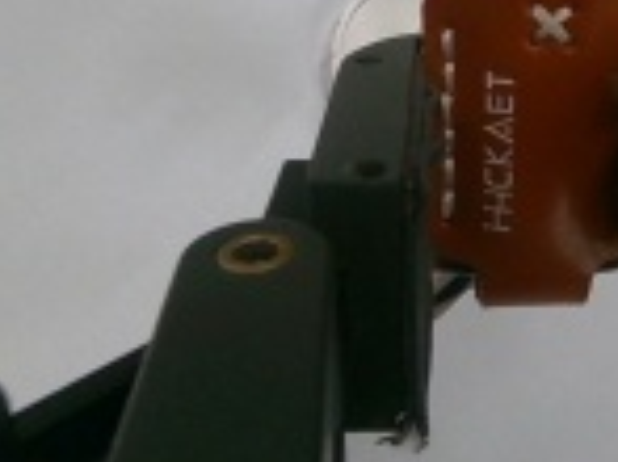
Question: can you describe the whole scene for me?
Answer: dark, blocky mechanical parts come up from the bottom of the view, one of them with a brass-coloured ring around a screw hole. at the upper right there's a reddish-brown leather-looking piece with pale stitches and lettering. the background is plain light grey, with part of something pale and rounded showing behind the dark parts near the top.

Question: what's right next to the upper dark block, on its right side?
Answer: the brown leather-looking piece is right beside it.

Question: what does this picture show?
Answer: a blurry close-up of dark gripper parts next to a brown leather-looking item with light stitching, against a plain pale grey background.

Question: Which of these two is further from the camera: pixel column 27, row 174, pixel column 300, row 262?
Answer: Farther: pixel column 27, row 174

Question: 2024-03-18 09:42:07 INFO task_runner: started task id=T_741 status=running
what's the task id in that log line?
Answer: T_741

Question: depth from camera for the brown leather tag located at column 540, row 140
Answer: That's 96 millimeters.

